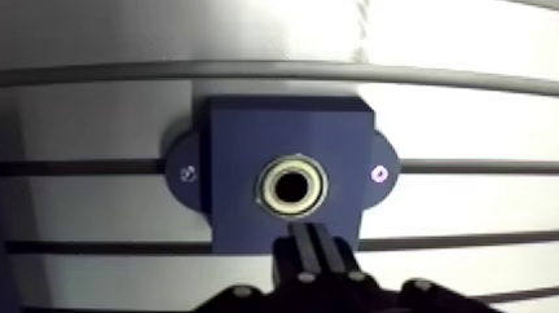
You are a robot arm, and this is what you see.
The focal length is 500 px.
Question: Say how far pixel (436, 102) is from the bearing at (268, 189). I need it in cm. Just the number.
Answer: 10.0

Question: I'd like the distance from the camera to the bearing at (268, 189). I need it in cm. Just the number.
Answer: 23.0

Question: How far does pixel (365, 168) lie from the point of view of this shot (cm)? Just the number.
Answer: 23.4

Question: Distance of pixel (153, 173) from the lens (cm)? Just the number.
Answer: 25.0

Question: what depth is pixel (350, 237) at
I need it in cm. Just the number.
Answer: 24.7

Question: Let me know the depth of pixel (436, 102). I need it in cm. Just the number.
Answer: 25.1

